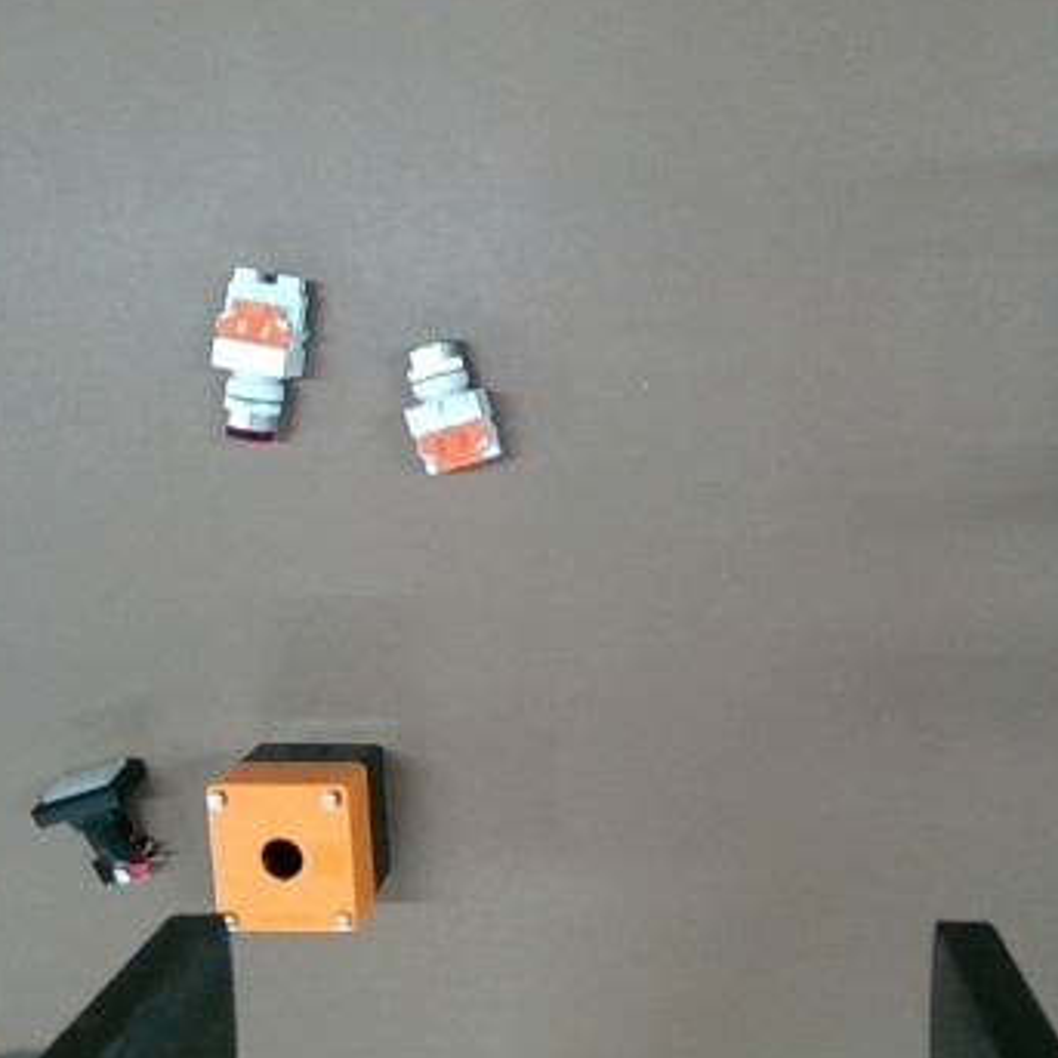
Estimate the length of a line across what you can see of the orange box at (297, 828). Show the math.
True size ≈ 9.3 cm
Edges: (297, 744), (297, 929)
Apparent size = 929 − 744 = 185 px
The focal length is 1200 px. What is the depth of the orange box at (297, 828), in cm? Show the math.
Depth = focal length × true size / apparent size = 1200 × 9.3 / 185 = 60.3 cm
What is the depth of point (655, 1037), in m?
0.657
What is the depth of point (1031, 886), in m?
0.631
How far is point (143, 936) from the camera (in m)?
0.664
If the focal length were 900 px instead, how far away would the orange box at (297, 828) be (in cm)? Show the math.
Depth = focal length × true size / apparent size = 900 × 9.3 / 185 = 45.2 cm
